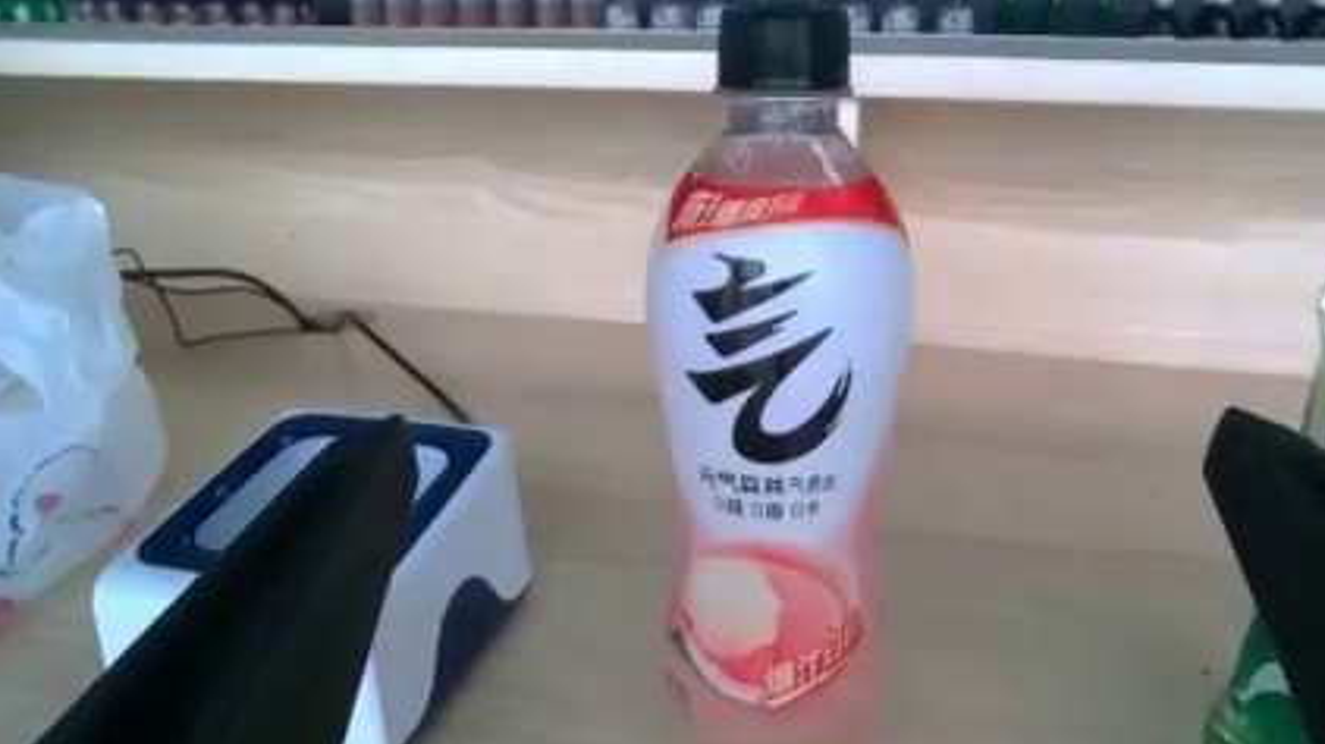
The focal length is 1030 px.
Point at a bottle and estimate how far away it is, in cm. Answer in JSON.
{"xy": [780, 265], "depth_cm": 21.8}
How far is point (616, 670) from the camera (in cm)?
35.2
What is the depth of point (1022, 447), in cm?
50.7
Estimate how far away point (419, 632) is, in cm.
30.4
